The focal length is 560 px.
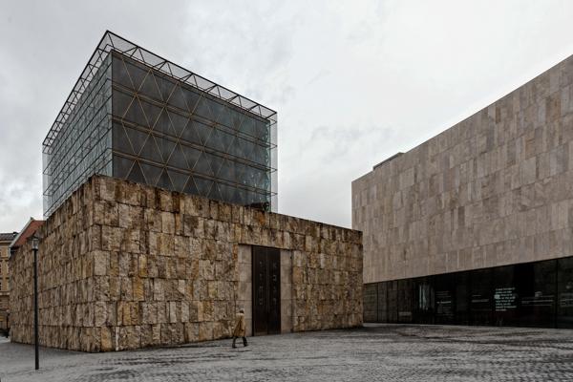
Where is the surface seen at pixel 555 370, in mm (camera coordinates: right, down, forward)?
(6090, 4057, 12797)

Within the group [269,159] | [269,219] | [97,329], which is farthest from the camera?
[269,159]

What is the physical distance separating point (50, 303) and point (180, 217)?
8.46 m

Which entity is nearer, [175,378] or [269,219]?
[175,378]

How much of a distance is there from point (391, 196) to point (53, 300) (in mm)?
28679

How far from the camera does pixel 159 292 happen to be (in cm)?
2384

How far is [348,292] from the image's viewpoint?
35406 millimetres

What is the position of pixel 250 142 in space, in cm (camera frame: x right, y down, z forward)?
(-287, -386, 4522)

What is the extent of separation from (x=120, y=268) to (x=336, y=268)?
612 inches

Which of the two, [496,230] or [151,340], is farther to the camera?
[496,230]

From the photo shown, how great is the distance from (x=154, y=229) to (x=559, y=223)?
69.3 feet

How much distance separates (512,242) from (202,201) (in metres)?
18.9

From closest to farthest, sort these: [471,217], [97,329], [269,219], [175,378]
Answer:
[175,378] → [97,329] → [269,219] → [471,217]

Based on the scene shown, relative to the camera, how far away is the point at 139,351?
20.9m

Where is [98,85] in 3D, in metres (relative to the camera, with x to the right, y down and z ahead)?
(-12.46, -7.01, 37.50)

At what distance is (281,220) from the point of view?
3080 centimetres

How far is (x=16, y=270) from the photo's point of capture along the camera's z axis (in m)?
39.8

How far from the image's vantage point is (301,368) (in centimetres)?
1422

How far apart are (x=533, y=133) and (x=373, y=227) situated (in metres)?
19.4

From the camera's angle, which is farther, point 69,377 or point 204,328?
point 204,328

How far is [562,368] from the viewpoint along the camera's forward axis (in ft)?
43.1

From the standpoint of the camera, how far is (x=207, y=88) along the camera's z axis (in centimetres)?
4222

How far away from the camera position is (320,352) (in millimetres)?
18219
